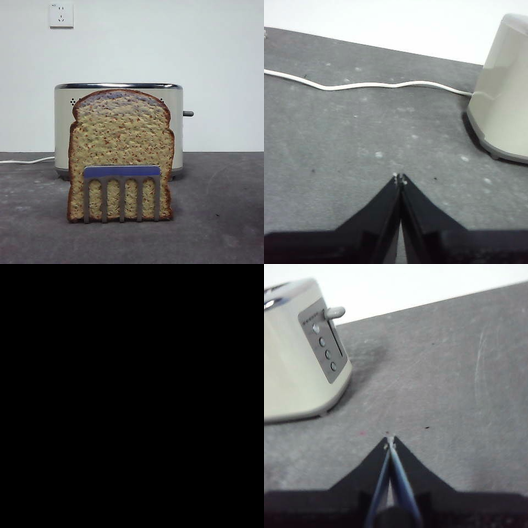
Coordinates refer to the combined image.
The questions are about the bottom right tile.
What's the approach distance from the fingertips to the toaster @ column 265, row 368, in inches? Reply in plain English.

In the pointing direction, the distance still to close between the jaws and the toaster @ column 265, row 368 is 8.6 in.

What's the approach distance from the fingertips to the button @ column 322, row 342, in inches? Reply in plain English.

In the pointing direction, the distance still to close between the jaws and the button @ column 322, row 342 is 10.4 in.

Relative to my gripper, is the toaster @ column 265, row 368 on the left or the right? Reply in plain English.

With the gripper as reference, the toaster @ column 265, row 368 sits to the left.

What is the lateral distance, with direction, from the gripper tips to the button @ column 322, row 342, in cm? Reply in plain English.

The left/right gap between the gripper fingers and the button @ column 322, row 342 measures 10.0 cm to the left.

